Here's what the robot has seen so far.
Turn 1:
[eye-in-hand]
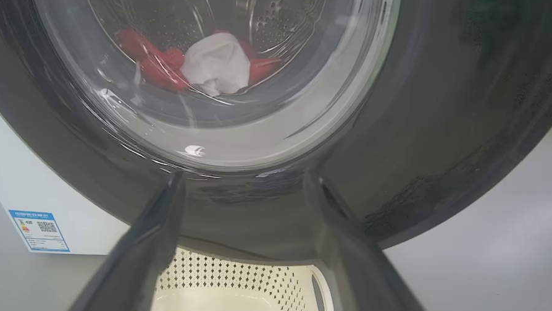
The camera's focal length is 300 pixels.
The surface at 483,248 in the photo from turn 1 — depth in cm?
72.5
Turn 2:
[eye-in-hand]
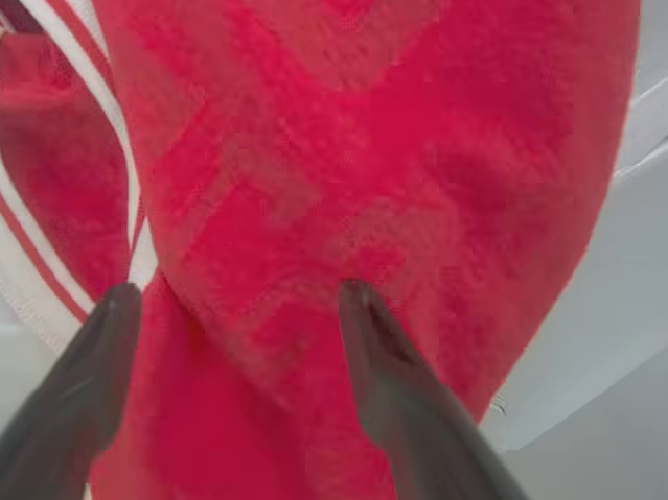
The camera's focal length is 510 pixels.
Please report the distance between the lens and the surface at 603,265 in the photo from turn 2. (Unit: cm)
23.5
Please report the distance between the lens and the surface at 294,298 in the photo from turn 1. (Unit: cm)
46.3
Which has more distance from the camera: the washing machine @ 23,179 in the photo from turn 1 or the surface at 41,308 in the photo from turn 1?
surface at 41,308 in the photo from turn 1
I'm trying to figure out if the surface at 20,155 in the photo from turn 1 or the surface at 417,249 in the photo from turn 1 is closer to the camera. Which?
surface at 20,155 in the photo from turn 1
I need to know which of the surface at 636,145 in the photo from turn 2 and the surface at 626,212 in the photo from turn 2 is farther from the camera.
surface at 626,212 in the photo from turn 2
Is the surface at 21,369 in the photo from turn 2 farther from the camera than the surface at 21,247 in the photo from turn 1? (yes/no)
no
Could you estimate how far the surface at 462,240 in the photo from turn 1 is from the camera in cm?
73.1
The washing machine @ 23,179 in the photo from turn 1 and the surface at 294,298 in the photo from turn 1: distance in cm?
42.6
